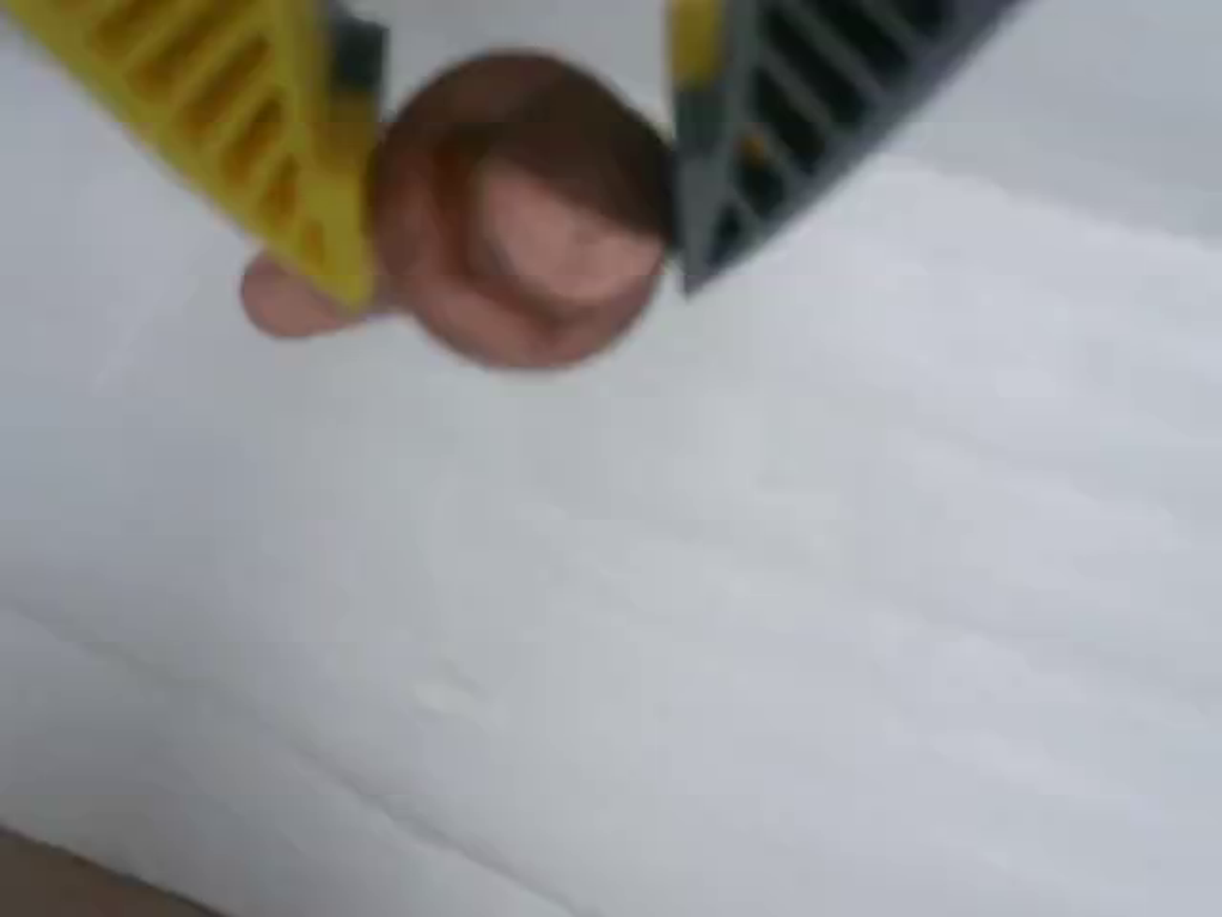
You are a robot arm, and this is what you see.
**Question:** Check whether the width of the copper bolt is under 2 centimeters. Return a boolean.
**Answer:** false

